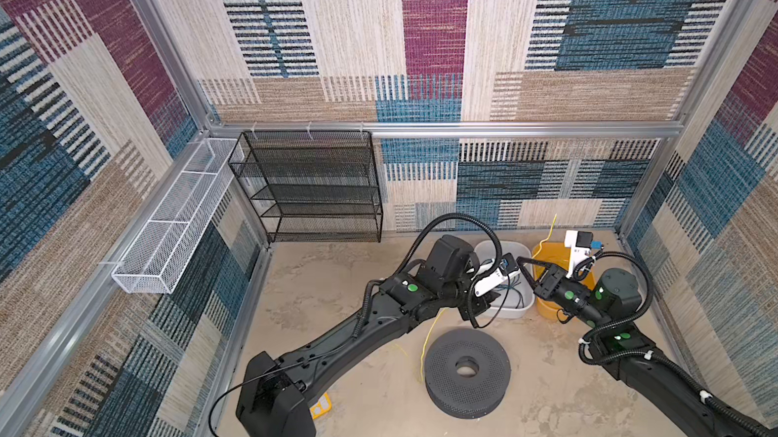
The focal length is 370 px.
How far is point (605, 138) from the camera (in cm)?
104.4
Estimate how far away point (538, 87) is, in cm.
91.9
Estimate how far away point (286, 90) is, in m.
0.899
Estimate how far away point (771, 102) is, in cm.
73.3
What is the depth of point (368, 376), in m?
0.930
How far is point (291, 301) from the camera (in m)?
1.068
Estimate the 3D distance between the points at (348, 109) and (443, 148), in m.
0.273
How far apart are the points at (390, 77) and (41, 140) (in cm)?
64.0
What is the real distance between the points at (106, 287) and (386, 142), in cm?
69.2
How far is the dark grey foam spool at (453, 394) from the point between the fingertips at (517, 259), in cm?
32.9
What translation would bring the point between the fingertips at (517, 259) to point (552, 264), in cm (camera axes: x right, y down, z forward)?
5.4, 1.1, -5.4
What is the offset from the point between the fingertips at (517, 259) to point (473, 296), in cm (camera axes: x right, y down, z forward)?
-9.7, 7.1, -7.4
